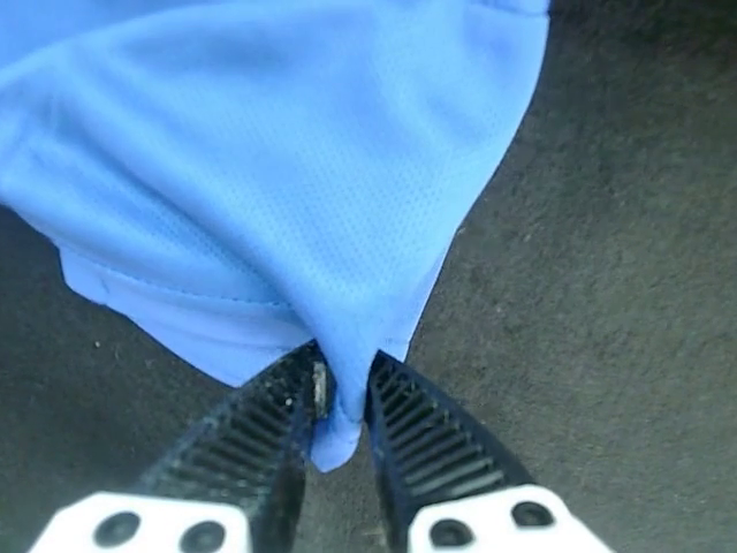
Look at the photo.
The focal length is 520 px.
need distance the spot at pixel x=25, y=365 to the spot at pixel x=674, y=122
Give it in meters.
0.221 m
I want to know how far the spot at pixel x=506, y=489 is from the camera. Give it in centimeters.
8.4 cm
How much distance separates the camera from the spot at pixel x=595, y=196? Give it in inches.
6.1 in
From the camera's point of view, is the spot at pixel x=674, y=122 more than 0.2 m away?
No
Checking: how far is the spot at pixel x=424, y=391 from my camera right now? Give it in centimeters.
11.1 cm
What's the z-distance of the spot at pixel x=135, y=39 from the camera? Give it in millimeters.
136 mm
